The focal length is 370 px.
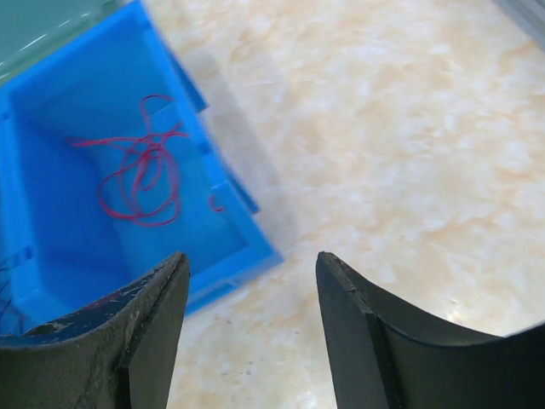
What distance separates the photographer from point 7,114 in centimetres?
30.4

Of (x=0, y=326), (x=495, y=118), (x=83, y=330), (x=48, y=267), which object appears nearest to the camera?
(x=83, y=330)

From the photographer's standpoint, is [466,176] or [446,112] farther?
[446,112]

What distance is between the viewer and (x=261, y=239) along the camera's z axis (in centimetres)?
25.1

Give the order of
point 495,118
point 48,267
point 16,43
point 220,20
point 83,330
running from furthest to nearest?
point 16,43
point 220,20
point 495,118
point 48,267
point 83,330

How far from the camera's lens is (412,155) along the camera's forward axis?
1.039ft

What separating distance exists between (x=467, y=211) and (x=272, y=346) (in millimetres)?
186

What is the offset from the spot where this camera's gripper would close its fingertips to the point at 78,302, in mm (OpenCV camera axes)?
(-131, 49, 110)

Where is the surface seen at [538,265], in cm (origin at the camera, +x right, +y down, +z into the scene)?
(19.0, 4.3, 26.4)

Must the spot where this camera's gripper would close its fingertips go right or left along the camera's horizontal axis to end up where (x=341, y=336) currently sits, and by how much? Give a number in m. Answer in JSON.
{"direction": "right", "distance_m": 0.028}

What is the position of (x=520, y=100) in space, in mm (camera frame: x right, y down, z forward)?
(207, -87, 309)

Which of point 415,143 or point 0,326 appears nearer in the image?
point 415,143

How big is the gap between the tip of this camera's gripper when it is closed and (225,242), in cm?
18.6

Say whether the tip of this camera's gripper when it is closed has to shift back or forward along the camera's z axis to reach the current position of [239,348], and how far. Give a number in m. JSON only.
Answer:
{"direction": "forward", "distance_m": 0.149}

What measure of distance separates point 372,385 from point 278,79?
347 mm

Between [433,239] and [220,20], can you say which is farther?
[220,20]

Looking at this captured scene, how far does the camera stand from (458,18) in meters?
0.353

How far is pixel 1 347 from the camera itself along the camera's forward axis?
1.58 inches

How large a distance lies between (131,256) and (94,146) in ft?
0.446

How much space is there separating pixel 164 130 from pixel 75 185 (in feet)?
0.351

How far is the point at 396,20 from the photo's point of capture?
0.370m

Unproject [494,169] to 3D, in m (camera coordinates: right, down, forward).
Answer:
(0.176, -0.027, 0.295)

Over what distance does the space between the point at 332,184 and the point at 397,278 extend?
9.5 cm

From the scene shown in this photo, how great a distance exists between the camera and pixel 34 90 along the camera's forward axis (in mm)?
319

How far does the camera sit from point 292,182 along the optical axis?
337 mm

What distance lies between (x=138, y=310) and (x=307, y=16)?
397 mm

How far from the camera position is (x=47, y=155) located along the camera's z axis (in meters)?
0.319
